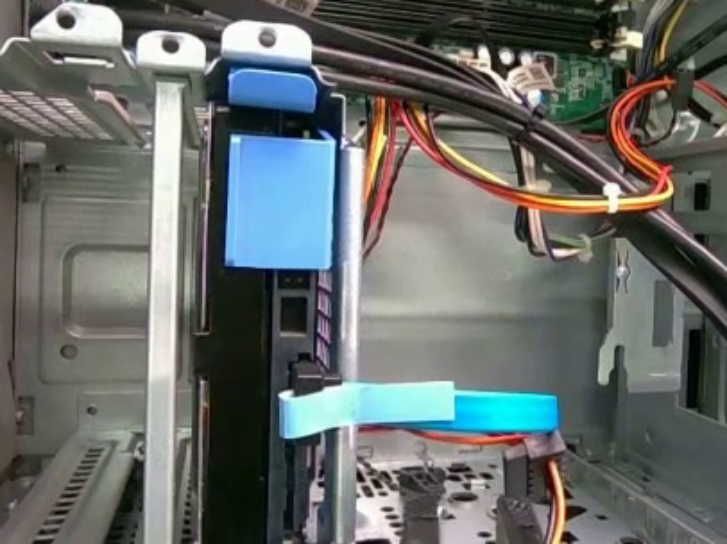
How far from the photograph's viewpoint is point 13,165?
10.56 inches

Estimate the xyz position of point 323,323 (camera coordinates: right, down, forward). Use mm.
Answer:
(-8, 11, 155)

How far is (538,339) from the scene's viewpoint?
1.064ft

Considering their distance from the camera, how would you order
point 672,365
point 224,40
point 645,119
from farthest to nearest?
point 645,119 > point 672,365 > point 224,40

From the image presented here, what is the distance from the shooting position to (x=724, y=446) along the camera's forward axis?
248 millimetres

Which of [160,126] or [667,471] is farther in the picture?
[667,471]

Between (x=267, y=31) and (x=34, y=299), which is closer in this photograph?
(x=267, y=31)

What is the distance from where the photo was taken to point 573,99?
0.302 meters

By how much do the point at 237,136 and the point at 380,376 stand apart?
0.617 ft

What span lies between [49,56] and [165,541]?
3.88 inches

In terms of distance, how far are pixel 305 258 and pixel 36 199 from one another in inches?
6.94

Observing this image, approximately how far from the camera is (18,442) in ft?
0.906

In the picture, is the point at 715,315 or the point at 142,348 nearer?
the point at 715,315

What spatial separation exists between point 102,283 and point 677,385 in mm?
229

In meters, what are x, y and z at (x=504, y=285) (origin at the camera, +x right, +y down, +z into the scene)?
(0.064, 0.006, 0.319)

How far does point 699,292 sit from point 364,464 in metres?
0.157

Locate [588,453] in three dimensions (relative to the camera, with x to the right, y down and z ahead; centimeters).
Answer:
(10.5, 8.5, 32.6)

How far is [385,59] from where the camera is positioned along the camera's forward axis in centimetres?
21.9

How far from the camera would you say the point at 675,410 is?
27.6 centimetres

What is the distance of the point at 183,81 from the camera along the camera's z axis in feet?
0.459

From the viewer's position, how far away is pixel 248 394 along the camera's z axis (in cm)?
14.8

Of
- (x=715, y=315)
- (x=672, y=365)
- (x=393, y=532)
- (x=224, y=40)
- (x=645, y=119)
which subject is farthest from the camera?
(x=645, y=119)

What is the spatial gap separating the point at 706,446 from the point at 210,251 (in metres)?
0.209
